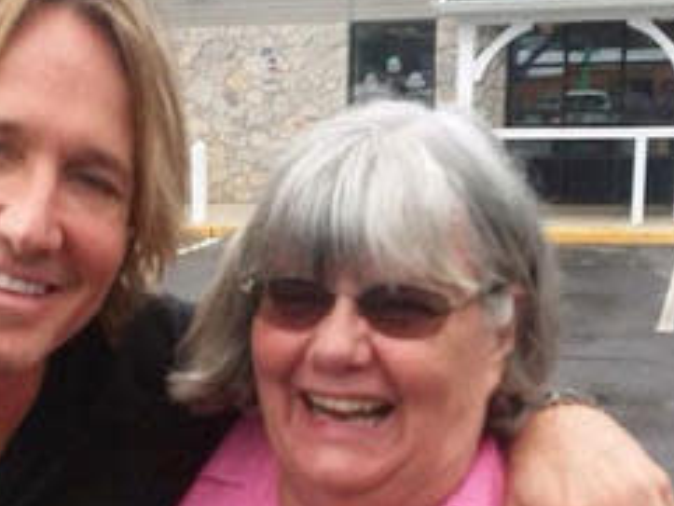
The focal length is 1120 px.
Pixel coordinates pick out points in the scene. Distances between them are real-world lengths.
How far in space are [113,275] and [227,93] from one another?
48.9ft

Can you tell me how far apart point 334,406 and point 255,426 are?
1.19 feet

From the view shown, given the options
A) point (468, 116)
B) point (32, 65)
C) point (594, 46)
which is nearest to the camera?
point (32, 65)

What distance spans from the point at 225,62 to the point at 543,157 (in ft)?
15.6

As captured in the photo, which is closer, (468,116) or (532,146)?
(468,116)

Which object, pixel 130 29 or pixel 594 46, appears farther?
pixel 594 46

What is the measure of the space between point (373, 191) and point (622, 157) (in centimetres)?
1460

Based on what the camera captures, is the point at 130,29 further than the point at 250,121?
No

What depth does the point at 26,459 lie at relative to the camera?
174 cm

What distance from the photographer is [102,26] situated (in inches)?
65.0

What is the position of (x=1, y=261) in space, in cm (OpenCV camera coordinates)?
(-48, 1, 157)

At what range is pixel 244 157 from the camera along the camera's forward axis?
54.0 ft

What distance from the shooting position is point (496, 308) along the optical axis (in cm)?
175

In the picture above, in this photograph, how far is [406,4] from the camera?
1566 cm

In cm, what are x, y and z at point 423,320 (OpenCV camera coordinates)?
(13, 10, 170)

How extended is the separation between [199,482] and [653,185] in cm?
1463

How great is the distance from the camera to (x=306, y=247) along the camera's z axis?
1.72 metres

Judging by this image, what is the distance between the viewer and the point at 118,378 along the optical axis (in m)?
1.99

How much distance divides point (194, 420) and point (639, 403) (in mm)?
5066

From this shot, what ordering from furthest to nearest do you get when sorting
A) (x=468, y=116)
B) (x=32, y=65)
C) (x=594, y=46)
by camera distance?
(x=594, y=46), (x=468, y=116), (x=32, y=65)

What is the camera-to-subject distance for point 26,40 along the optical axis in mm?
1583

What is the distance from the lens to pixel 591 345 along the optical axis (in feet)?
26.9

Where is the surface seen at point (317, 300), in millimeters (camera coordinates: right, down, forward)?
(-32, 73, 1731)
